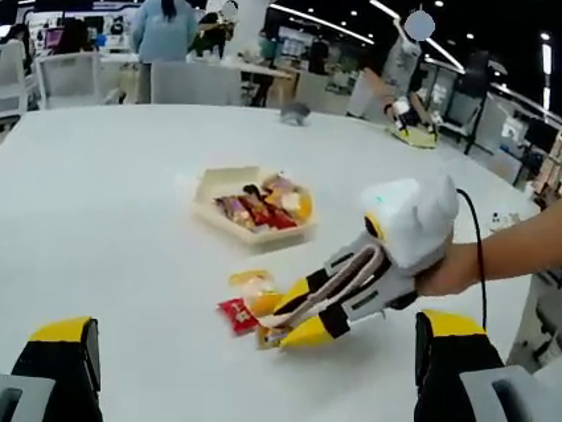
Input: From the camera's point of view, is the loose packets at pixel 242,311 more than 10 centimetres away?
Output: Yes
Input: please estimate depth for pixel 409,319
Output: 34.4 centimetres from the camera.
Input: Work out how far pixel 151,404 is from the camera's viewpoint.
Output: Close to 18.4 centimetres.
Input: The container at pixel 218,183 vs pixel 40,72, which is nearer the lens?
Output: The container at pixel 218,183 sits closer.
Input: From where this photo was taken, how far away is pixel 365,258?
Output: Estimated at 25.6 centimetres.
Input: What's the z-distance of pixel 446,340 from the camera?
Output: Around 8.7 centimetres.
